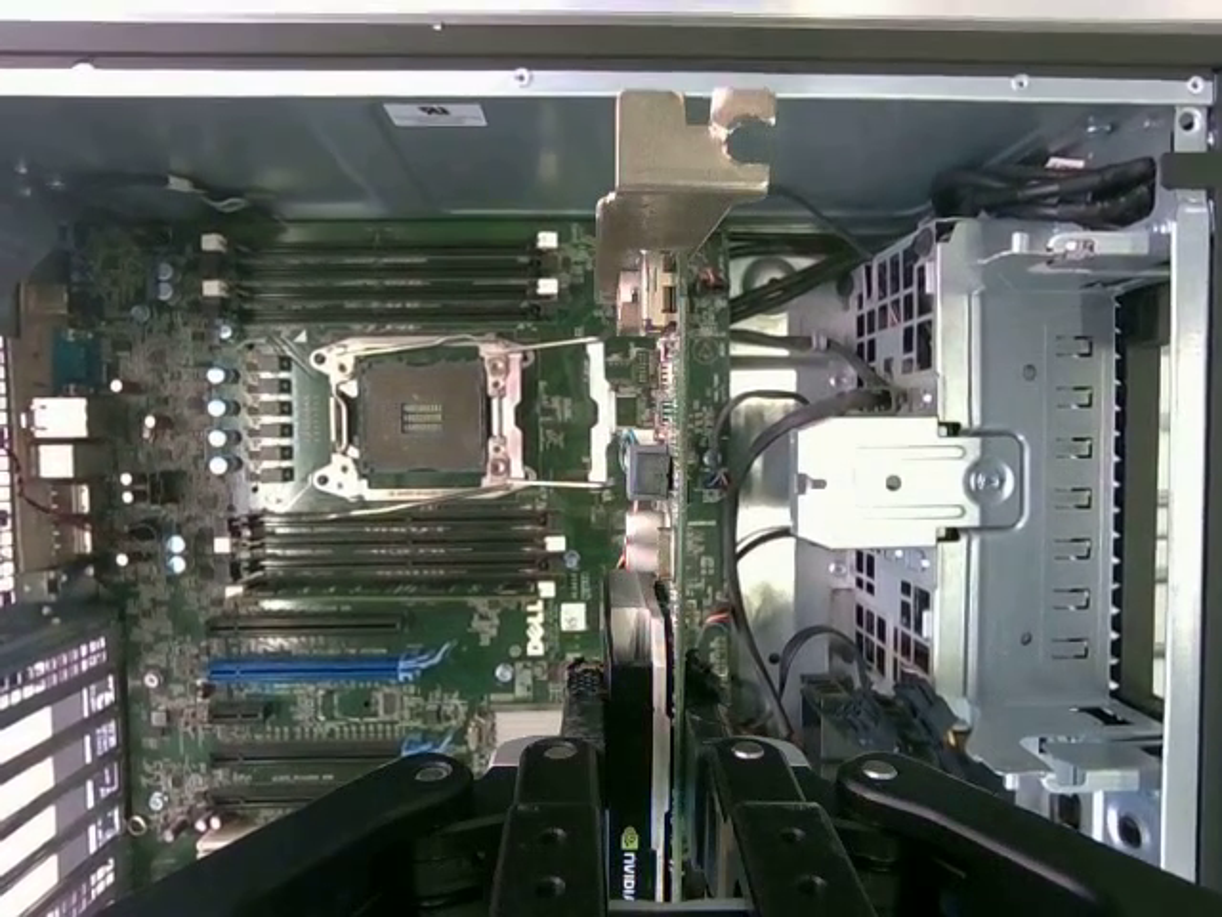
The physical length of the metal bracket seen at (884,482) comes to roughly 3.3 inches.
